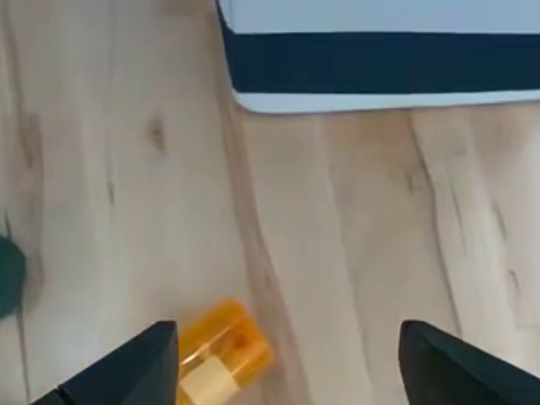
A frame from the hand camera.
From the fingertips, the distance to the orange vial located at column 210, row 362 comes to 14 cm.
